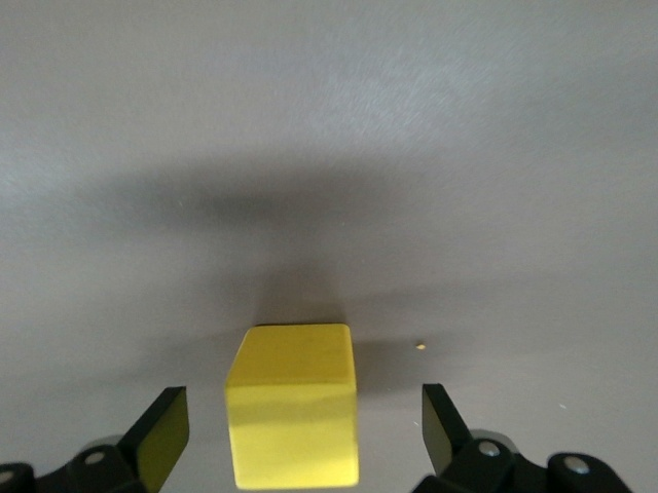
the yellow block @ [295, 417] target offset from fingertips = 3 mm to the left, 3 mm down, 14 mm back
